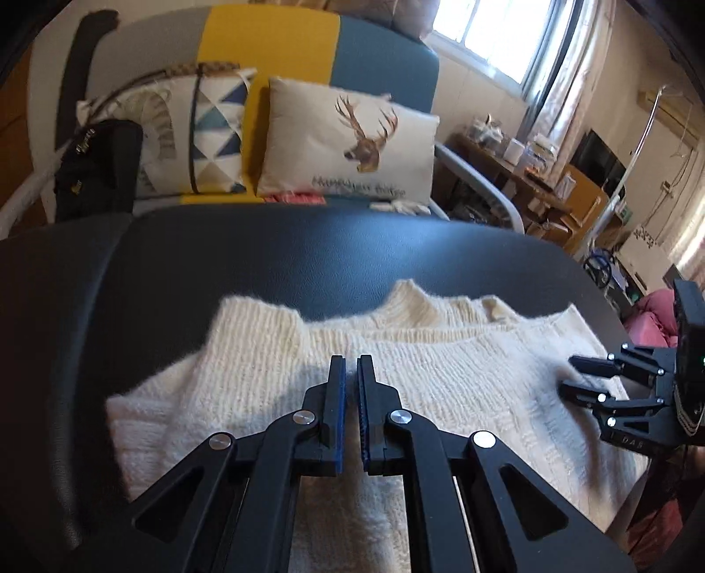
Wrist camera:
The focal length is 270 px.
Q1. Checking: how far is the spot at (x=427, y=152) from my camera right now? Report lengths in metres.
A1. Estimated at 0.687 metres.

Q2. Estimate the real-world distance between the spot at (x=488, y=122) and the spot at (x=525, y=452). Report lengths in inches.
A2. Just about 54.2 inches.

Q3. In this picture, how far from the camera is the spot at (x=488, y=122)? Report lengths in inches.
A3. About 38.3 inches from the camera.

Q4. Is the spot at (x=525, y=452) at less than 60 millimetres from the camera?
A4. no

